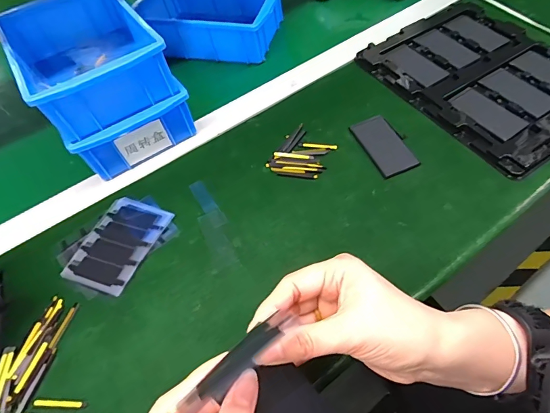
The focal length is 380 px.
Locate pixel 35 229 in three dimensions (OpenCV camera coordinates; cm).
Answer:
(-25.5, 2.3, 43.7)

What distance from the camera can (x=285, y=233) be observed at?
1.277ft

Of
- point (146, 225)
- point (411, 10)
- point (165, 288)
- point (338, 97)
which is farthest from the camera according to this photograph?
point (411, 10)

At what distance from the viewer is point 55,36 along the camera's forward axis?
51.1 centimetres

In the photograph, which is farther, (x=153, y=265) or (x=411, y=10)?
(x=411, y=10)

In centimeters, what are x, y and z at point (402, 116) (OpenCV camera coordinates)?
(15.9, -11.2, 45.4)

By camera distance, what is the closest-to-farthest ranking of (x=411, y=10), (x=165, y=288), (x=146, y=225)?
(x=165, y=288)
(x=146, y=225)
(x=411, y=10)

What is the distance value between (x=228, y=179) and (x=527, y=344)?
1.055 ft

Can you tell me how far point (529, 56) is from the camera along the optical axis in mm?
547

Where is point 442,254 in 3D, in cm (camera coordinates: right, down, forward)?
(15.9, 4.6, 34.9)

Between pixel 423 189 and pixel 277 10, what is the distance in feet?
1.26

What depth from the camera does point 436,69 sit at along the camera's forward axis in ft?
1.65

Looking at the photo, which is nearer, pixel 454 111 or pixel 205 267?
pixel 205 267

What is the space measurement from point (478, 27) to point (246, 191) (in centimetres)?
47.0

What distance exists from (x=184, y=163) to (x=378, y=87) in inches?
10.67

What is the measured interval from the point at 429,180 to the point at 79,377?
37.3 centimetres

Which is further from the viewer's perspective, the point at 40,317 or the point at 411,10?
the point at 411,10

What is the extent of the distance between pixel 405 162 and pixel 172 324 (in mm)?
289

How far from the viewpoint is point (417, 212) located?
1.240ft

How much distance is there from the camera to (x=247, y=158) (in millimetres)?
454

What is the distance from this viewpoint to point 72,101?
382 millimetres

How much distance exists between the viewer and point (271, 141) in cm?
46.9

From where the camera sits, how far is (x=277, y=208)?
16.05 inches
